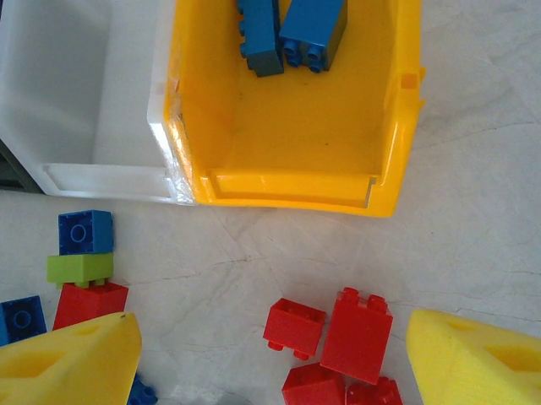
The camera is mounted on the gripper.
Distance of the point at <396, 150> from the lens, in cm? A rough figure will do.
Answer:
15
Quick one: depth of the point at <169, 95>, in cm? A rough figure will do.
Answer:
17
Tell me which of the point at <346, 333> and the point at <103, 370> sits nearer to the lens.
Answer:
point at <103, 370>
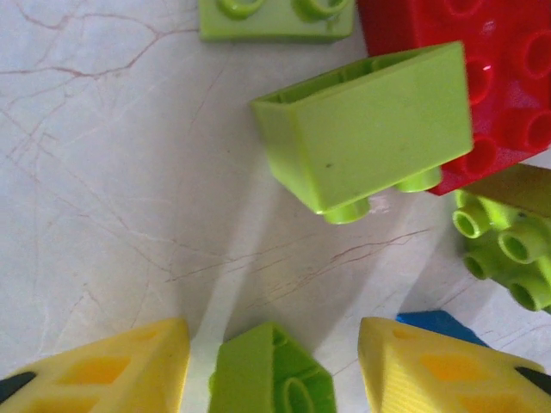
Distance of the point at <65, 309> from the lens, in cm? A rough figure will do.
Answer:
8
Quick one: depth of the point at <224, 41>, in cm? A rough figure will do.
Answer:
7
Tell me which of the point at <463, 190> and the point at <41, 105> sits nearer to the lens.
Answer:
point at <41, 105>
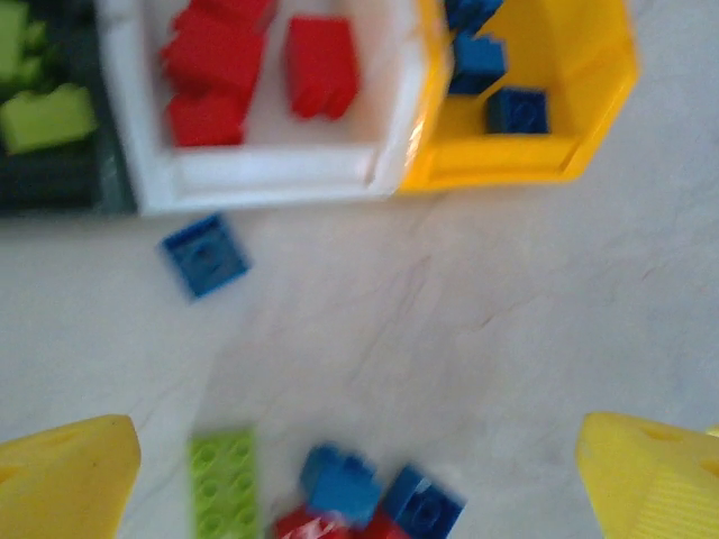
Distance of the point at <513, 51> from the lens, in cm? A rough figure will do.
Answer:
29
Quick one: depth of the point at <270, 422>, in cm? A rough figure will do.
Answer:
23
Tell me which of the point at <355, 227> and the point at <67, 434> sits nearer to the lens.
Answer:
point at <67, 434>
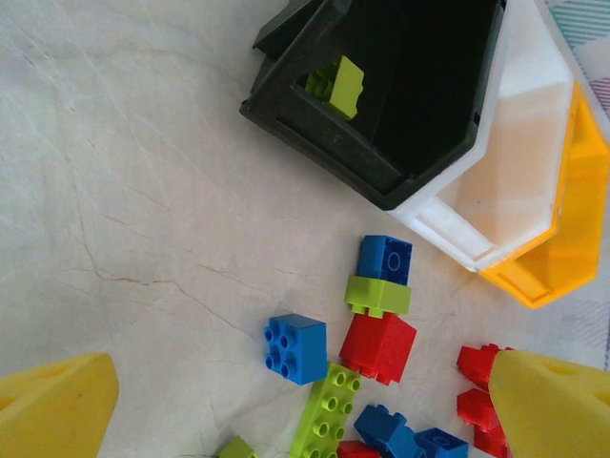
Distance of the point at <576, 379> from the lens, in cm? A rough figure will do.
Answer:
7
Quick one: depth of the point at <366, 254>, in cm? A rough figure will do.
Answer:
26
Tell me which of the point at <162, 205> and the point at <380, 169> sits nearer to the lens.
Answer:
point at <162, 205>
